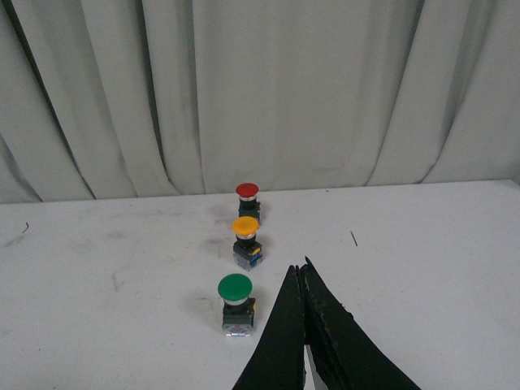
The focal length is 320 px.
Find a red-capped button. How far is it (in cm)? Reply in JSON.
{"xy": [248, 190], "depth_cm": 53.3}
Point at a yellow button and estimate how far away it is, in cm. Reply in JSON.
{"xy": [244, 225], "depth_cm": 45.3}
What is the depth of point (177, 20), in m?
0.47
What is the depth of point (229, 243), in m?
0.54
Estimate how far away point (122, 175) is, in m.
0.63
